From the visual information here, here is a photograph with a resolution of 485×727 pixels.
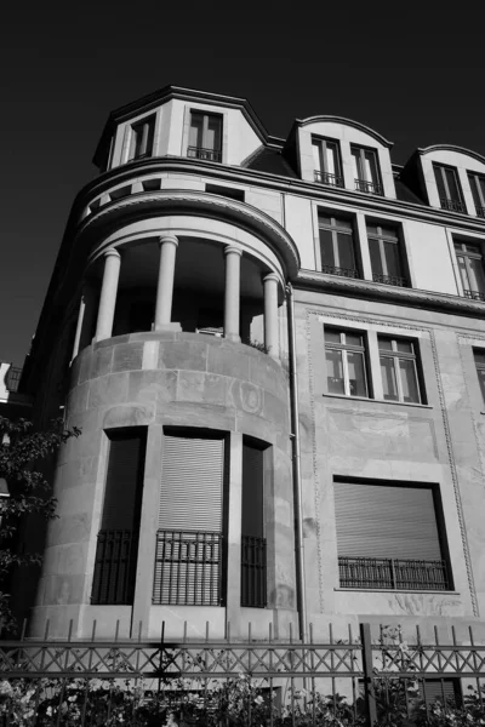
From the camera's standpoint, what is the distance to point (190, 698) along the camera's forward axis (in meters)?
7.03

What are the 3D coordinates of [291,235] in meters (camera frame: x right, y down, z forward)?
(1.55, -4.04, 19.09)

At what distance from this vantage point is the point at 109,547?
1234 cm

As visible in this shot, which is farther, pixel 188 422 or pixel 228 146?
pixel 228 146

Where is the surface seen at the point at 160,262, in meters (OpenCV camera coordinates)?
(-2.09, -2.58, 15.40)

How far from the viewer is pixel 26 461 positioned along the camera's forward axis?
404 inches

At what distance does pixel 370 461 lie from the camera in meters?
16.0

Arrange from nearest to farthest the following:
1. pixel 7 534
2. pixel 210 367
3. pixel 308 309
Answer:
pixel 7 534 → pixel 210 367 → pixel 308 309

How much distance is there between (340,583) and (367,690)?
7993 millimetres

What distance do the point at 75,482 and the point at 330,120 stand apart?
15964 mm

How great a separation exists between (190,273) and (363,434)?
669cm

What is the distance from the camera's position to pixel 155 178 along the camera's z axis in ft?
59.0

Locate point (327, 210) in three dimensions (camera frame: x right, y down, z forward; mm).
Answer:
(2851, -5116, 20141)

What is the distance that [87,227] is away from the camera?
16.7 meters

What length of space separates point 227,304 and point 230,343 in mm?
1144

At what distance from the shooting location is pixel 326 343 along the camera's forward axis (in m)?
17.9

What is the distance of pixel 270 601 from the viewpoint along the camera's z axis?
12945 millimetres

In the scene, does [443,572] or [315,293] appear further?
[315,293]

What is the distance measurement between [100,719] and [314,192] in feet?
55.9

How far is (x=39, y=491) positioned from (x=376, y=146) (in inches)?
651

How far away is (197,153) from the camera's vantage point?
1969cm

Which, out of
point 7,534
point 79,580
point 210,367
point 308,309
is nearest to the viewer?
point 7,534

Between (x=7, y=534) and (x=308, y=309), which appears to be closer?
(x=7, y=534)
